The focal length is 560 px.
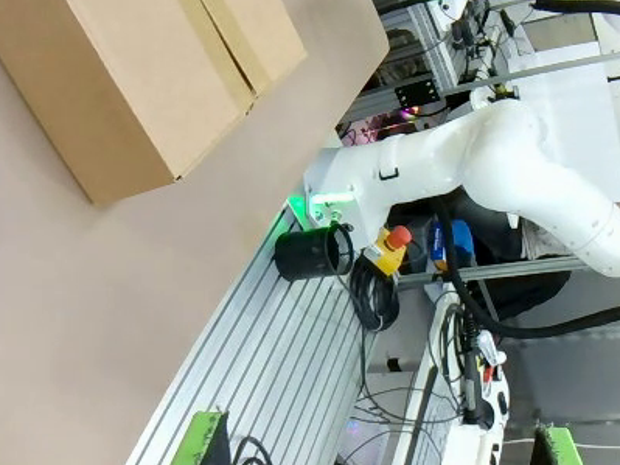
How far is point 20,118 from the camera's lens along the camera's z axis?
0.40m

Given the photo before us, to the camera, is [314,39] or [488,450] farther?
[488,450]

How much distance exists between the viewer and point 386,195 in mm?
929

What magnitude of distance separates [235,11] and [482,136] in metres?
0.48

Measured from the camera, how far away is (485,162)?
794 mm

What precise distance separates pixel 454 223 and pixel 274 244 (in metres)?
1.51

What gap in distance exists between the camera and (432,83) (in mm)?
1971

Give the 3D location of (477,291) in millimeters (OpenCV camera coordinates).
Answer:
(400, 137, 1300)

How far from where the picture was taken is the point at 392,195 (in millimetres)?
925

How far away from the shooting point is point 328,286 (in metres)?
1.01

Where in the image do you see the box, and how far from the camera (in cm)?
[121, 20], 36.2 cm

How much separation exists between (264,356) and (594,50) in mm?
1709

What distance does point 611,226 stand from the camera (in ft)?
2.48

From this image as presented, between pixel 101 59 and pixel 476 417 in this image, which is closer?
pixel 101 59

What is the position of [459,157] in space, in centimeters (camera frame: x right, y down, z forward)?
(23.4, -12.1, 86.8)

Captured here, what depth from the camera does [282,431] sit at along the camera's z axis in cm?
82.9

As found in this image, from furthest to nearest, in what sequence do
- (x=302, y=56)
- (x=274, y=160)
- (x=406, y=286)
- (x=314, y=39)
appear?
(x=406, y=286), (x=314, y=39), (x=274, y=160), (x=302, y=56)

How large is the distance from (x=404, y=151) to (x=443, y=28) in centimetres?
112.6
